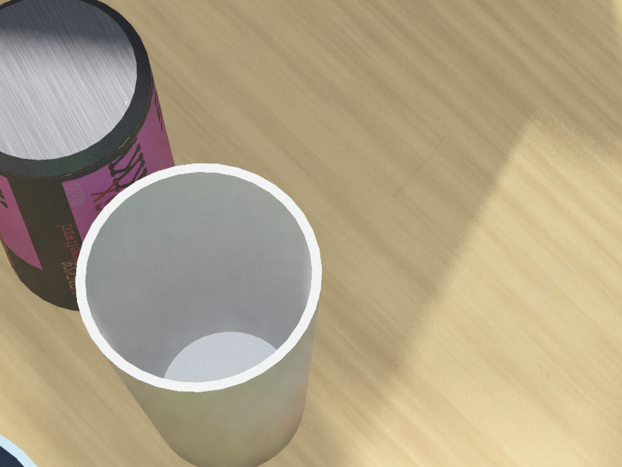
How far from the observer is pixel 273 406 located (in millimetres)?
817

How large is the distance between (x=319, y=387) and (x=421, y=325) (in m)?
0.042

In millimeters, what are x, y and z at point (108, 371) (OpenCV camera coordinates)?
(-71, 49, 895)

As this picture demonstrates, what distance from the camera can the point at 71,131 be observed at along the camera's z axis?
79.7 centimetres

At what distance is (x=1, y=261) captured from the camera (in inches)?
36.00

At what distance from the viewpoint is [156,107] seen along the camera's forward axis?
2.697 feet

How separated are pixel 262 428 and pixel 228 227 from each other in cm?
6.7

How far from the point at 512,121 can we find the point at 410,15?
2.28 inches

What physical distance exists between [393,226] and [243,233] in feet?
0.319

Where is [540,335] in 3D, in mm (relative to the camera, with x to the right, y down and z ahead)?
(80, 36, 892)

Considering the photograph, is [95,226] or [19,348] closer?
[95,226]

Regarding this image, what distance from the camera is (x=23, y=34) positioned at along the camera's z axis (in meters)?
0.812

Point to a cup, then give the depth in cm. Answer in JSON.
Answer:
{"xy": [206, 308], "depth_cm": 87.8}

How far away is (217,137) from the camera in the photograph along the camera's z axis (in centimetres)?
93.0

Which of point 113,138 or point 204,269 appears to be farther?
point 204,269

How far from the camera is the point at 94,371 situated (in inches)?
35.26

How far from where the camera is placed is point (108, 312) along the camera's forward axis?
0.815 metres
